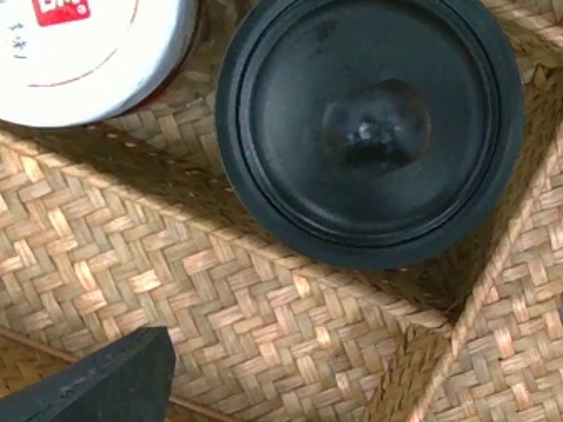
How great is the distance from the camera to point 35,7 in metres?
0.157

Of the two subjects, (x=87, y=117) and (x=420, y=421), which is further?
(x=420, y=421)

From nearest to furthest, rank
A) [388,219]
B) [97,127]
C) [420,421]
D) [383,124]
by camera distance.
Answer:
1. [383,124]
2. [388,219]
3. [420,421]
4. [97,127]

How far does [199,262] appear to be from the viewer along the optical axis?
26.5 centimetres

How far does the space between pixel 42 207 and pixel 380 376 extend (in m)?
0.135

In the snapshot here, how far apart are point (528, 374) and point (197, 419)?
4.92 inches

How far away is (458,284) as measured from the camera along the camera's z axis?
0.222 meters

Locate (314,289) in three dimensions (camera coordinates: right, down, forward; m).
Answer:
(0.013, 0.029, 0.262)

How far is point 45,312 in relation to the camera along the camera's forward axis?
273 millimetres

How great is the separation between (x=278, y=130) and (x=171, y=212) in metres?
0.065

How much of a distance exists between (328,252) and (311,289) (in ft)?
0.385

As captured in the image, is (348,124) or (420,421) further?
(420,421)

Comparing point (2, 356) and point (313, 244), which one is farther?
point (2, 356)

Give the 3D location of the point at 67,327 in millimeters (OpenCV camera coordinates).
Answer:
(-77, 43, 274)

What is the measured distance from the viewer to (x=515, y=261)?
253 millimetres

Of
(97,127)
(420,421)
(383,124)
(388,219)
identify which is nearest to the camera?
(383,124)

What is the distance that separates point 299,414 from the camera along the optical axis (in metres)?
0.272

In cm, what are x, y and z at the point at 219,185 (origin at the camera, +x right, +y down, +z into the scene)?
(-2.0, -0.8, 25.1)

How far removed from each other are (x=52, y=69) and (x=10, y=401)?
3.06 inches

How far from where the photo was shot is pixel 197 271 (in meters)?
0.265

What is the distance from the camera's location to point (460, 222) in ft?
0.468

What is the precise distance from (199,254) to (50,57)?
0.384 feet

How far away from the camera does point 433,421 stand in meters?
0.268
